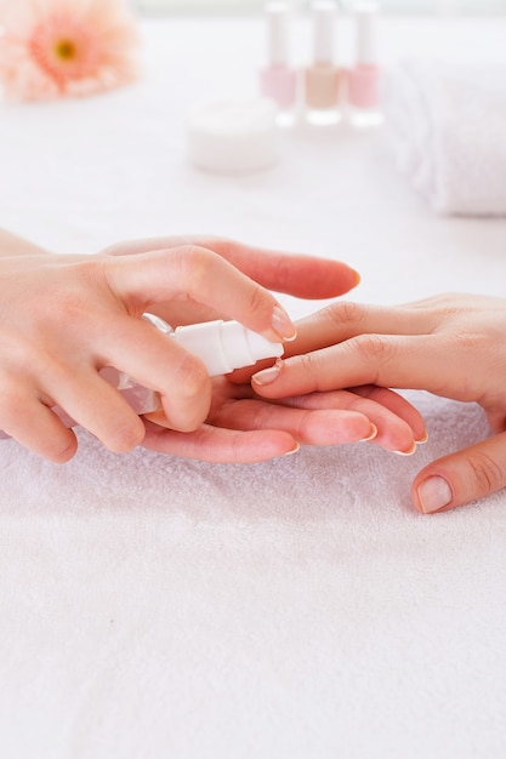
Question: Let me know the depth of pixel (63,171). Round it. Tell me briefly.
Answer: I'd estimate 1.03 meters.

Question: Checking: how far is the jar lid at (233,135) from my camera right now? Round it. Tell me briefly.
Answer: Roughly 1.02 meters.

Question: Find the distance between pixel (464,571) and the camera. Round it. Tell me briefly.
Answer: 0.62 meters.

Question: Based on this photo, what's the distance between pixel (416,599) and the jar lid at (233,135)? Round it. Tell me briefly.
Answer: It comes to 0.49 meters.

Question: Depth to pixel (416,599), please. Round it. Tell me briefly.
Answer: Estimated at 0.61 meters.

